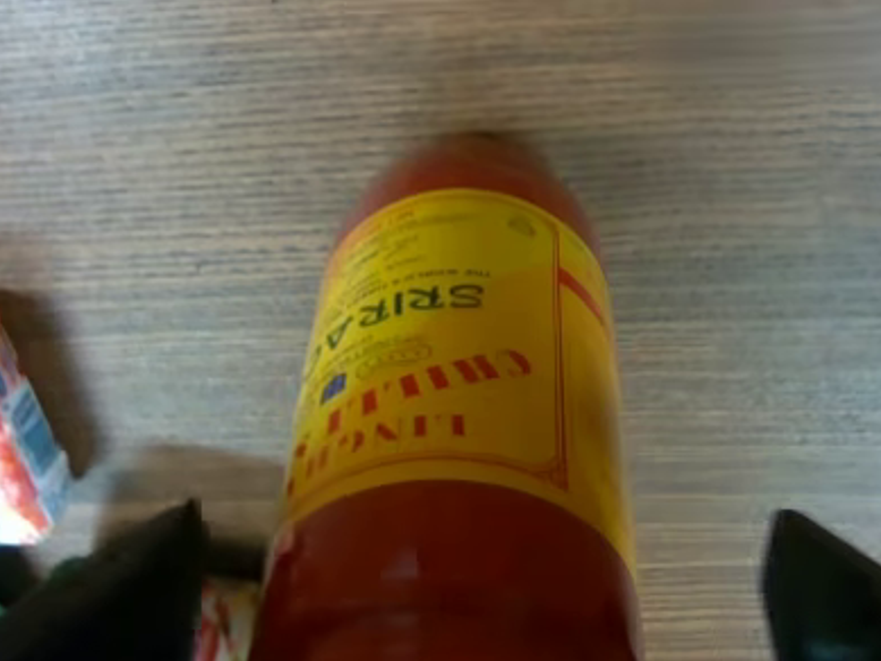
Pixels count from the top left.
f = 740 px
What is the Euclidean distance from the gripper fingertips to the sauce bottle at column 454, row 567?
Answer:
1.3cm in a straight line.
